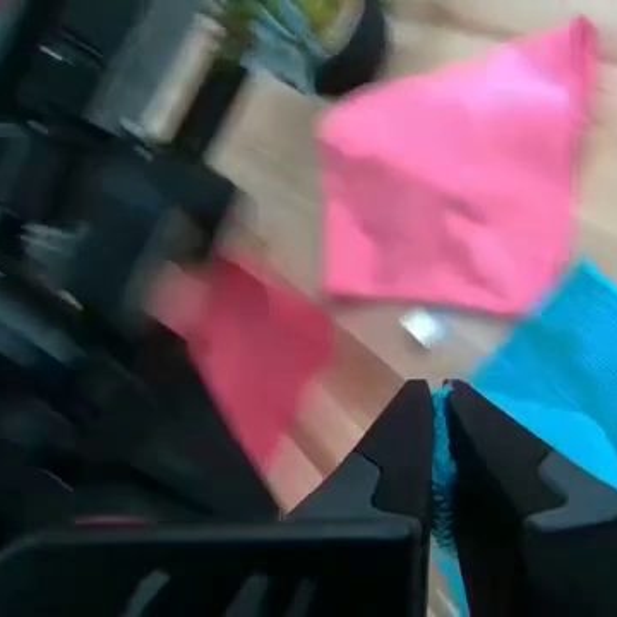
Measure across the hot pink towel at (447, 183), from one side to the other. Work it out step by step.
Real size ≈ 15.7 cm
Opposite edges: (435, 302), (461, 64)
Apparent size = sqrt((461 - 435)^2 + (302 - 64)^2) = 239 px
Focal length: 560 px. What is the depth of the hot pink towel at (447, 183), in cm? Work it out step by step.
Distance = focal length * real size / apparent size = 560 * 15.7 / 239 = 36.8 cm
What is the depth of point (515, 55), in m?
0.35
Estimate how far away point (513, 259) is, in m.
0.32
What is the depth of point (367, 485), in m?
0.07
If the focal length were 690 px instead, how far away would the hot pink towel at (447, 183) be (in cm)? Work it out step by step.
Distance = focal length * real size / apparent size = 690 * 15.7 / 239 = 45.3 cm
